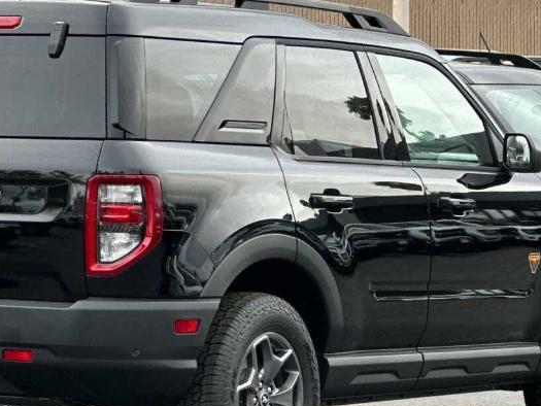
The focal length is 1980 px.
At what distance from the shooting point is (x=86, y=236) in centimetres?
691

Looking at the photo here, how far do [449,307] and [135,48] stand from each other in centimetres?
199

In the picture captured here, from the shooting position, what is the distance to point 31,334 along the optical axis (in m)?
6.92

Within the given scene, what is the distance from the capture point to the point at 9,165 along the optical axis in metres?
7.06

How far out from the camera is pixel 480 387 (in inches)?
341

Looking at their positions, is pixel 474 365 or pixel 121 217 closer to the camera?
pixel 121 217

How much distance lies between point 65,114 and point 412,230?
5.73 ft

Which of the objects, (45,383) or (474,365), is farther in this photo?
(474,365)

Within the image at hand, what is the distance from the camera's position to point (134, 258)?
6.90 m

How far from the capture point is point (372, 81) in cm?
828

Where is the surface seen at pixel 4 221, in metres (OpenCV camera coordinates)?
(-0.95, 0.06, 7.03)

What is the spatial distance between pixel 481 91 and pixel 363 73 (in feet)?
20.0

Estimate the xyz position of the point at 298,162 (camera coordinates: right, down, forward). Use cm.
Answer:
(11, -16, 771)

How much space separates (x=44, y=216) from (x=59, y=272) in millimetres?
205

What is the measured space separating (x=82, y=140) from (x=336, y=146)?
133 centimetres

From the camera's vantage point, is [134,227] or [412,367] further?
[412,367]

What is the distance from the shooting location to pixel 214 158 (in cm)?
727

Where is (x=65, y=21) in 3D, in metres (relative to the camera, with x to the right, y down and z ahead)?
(-0.75, -0.67, 7.25)

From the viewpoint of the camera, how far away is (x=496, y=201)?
8.69m

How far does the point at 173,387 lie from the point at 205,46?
1363 mm

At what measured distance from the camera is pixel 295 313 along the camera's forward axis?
24.8ft
